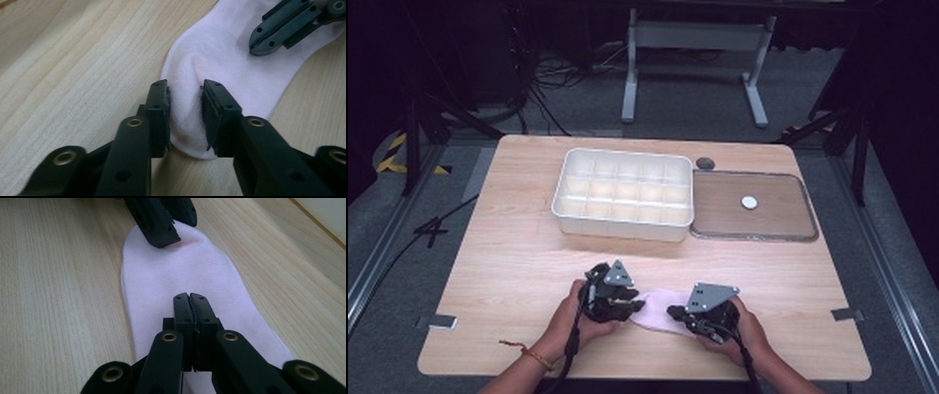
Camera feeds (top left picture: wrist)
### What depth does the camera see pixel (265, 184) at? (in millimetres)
The camera is 51 mm from pixel (265, 184).

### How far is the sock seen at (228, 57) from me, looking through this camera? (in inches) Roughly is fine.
Estimated at 5 in.

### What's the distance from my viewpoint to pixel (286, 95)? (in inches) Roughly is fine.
It's 5 in away.

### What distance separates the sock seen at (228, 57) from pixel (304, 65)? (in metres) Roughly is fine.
About 0.07 m, straight-line.

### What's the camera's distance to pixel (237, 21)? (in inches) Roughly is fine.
About 6 in from the camera.

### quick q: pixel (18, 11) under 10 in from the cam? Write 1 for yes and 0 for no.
1

